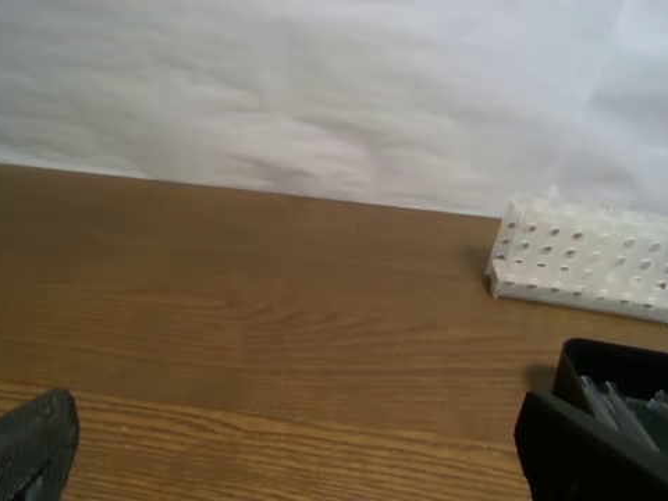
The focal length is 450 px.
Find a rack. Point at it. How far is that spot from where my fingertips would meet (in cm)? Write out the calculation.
Where the fingertips would meet: pixel (294, 418), depth ≈ 9.6 cm
Rack: pixel (601, 258), depth ≈ 43.7 cm
Forward = object depth − fingertip depth = 43.7 − 9.6 = 34.1 cm
Right of the fingertips ≈ 30.1 cm
Down from the fingertips ≈ -3.0 cm
Distance = √(forward² + right² + down²) = √(34.1² + 30.1² + (-3.0)²) = 45.6 cm
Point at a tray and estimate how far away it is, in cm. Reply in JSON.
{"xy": [653, 358], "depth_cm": 32.9}
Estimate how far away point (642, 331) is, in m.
0.425
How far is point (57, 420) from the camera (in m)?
0.092
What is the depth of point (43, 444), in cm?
8.7
